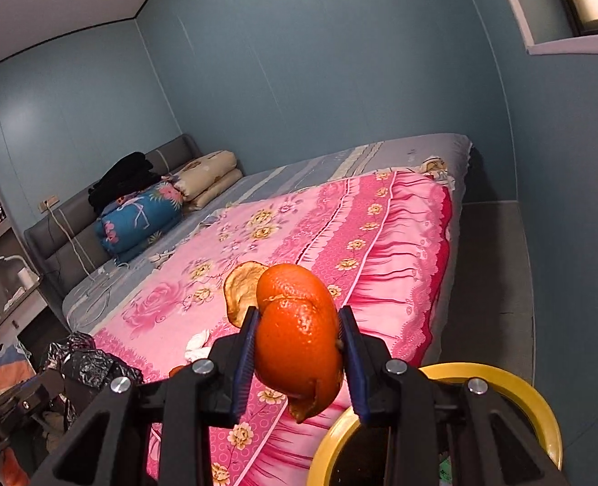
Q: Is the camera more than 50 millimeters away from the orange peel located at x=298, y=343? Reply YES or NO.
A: YES.
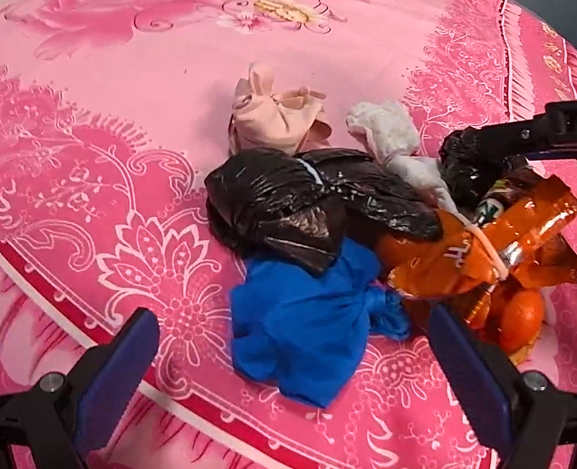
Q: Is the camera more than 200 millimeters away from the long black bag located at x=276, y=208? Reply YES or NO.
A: NO.
